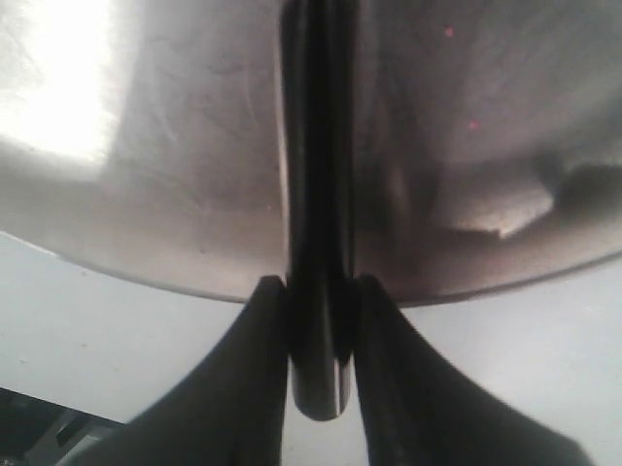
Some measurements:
The point at (356,319) lies at roughly 9.5 cm from the camera.
Comparing the black knife seen at (316,146) and the point at (575,400), the smaller distance from the camera belongs to the black knife seen at (316,146).
The distance between the camera and the point at (169,206) comes out to 14.1 cm.
